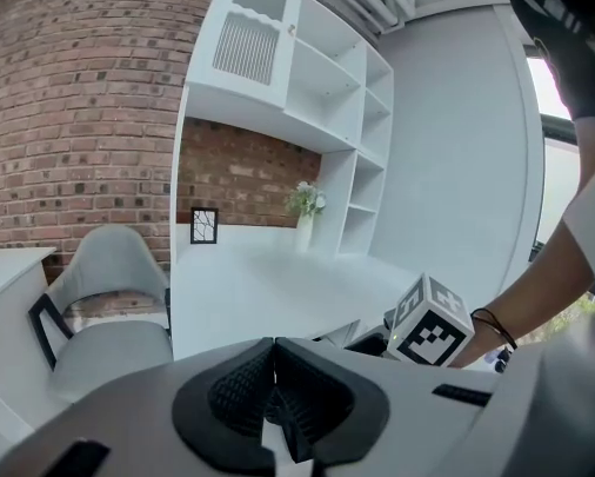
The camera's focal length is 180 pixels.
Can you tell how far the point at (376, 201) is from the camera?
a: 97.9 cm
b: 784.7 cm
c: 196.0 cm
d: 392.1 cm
a: 97.9 cm
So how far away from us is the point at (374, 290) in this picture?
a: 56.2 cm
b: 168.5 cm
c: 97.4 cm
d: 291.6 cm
a: 56.2 cm
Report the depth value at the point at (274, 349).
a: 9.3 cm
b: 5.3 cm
a: 9.3 cm
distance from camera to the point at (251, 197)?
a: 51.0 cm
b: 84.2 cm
b: 84.2 cm
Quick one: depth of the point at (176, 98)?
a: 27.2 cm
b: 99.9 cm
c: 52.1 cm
c: 52.1 cm
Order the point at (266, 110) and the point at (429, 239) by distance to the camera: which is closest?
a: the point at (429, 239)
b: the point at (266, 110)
b: the point at (266, 110)
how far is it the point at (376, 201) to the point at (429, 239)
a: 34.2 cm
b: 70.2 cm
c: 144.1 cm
a: 34.2 cm
